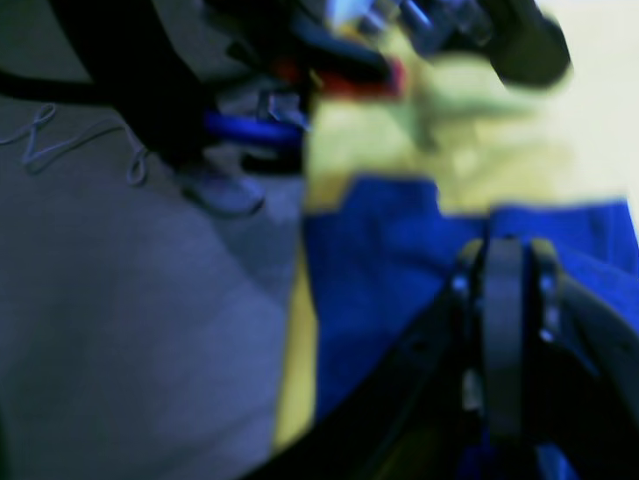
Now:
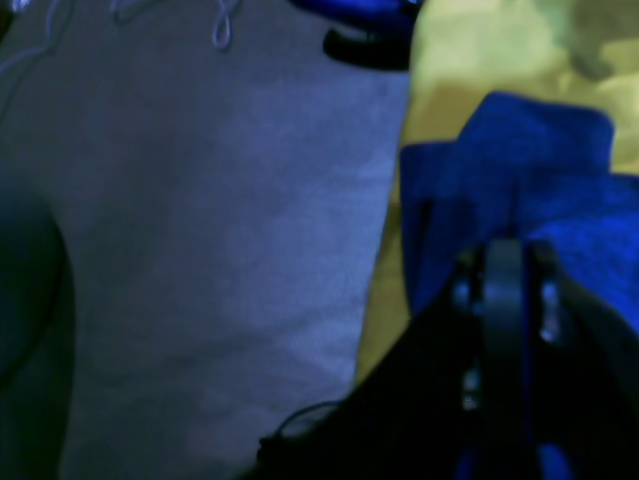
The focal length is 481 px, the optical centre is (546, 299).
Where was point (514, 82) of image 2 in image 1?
[378, 167]
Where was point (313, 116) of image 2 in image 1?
[233, 232]
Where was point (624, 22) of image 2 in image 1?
[444, 123]
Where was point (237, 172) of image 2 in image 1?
[160, 294]
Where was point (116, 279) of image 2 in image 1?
[32, 421]
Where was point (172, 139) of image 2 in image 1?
[89, 274]
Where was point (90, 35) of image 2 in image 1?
out of view
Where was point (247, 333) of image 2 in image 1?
[180, 450]
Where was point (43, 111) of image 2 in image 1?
out of view
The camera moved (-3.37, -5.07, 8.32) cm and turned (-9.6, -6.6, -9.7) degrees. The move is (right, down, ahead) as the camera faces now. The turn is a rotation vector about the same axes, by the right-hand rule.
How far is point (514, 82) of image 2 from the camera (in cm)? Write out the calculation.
Match in image 1: (378, 167)
Lens distortion: small
With the camera's turn undone = (378, 167) rotated by (9.6, 6.6, 9.7) degrees = (461, 58)
Disparity in x = 461 − 514 = -53 px
Pixels from centre = 461 − 546 = -85 px
Depth = (focal length × move right − pixels from centre × move ahead) / disparity = (481 × (-3.37) − (-85) × 8.32) / (-53) = (-1620.97 − (-707.2)) / (-53) = -913.77 / (-53) = 17.2 cm
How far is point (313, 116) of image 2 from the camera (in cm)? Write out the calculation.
Match in image 1: (233, 232)
Lens distortion: small
With the camera's turn undone = (233, 232) rotated by (9.6, 6.6, 9.7) degrees = (316, 107)
Disparity in y = 107 − 116 = -9 px, too small to triangulate
Depth by eye ≈ 96.4 cm
